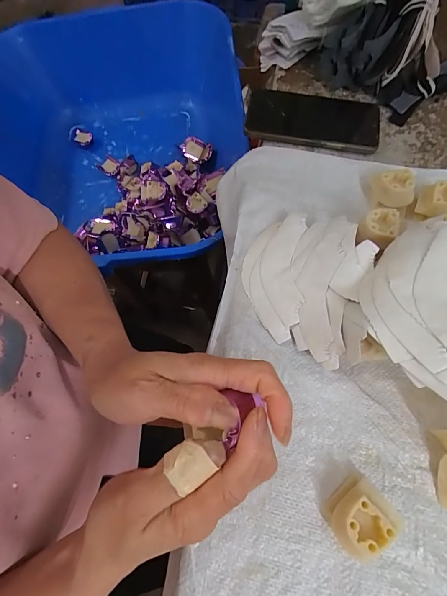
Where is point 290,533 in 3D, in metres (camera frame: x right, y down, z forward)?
(0.053, 0.185, 0.251)

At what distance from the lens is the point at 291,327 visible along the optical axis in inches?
11.83

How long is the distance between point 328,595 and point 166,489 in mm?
179

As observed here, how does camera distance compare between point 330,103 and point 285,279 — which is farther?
point 330,103

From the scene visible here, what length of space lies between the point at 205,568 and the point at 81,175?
74.3 cm

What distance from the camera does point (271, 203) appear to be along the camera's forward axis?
35.8cm

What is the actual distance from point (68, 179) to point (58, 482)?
675mm

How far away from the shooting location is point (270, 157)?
382mm

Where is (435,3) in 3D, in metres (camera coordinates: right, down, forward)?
(0.266, -0.368, 0.399)

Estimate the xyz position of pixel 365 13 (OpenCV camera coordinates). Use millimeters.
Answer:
(172, -345, 386)

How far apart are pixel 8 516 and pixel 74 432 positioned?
64 millimetres

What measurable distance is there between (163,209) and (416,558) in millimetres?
472

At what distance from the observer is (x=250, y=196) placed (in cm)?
36.5

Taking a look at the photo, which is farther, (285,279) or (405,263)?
(285,279)

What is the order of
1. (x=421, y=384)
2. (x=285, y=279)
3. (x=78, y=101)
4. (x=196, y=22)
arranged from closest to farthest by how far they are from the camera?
(x=421, y=384)
(x=285, y=279)
(x=196, y=22)
(x=78, y=101)

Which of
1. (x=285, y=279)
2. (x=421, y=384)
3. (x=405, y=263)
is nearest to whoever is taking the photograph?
(x=421, y=384)

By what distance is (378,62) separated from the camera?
0.395m

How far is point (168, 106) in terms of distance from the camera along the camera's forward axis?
75.6 cm

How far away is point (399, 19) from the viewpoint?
0.387 metres

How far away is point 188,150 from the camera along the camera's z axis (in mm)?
652

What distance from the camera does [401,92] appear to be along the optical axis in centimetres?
41.3

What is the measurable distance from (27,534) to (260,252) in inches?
11.68

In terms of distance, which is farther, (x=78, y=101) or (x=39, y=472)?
(x=78, y=101)
